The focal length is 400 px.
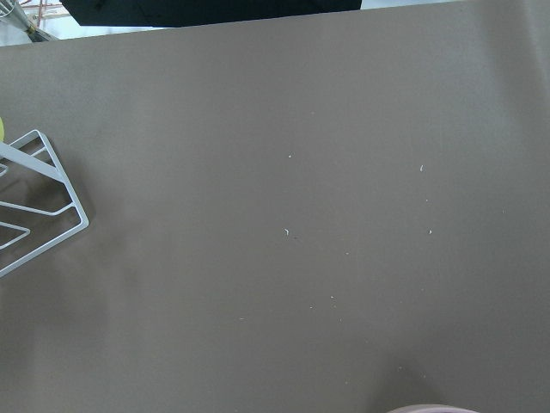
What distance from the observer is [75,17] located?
55.7 centimetres

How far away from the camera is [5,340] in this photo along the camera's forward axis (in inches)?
17.09

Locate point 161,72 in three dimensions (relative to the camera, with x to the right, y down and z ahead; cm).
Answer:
(-13.7, -16.4, 48.1)

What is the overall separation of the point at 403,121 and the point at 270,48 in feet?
0.59

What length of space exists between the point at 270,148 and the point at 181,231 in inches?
5.38

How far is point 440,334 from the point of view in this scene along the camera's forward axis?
0.41 meters

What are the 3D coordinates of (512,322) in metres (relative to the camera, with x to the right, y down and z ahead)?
(0.245, 0.117, 0.411)

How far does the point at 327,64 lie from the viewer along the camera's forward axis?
1.548ft

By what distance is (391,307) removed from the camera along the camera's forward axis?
420 mm

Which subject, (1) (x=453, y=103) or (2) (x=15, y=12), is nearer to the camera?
(1) (x=453, y=103)

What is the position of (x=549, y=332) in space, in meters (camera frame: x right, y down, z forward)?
(0.281, 0.127, 0.408)

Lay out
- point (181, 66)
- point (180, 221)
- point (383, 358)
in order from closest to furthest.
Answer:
point (383, 358)
point (180, 221)
point (181, 66)

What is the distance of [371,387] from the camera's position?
407mm

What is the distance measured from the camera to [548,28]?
0.46m

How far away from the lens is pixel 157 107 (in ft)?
1.55

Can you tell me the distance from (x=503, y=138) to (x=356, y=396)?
322 millimetres

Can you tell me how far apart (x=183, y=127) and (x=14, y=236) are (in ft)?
0.75

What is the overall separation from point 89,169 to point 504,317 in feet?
1.58

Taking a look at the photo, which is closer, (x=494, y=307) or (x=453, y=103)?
(x=494, y=307)

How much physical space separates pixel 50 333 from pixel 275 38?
422 millimetres

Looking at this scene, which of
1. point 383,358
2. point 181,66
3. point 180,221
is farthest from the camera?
point 181,66

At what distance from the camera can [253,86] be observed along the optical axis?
47.2cm

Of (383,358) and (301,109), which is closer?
(383,358)
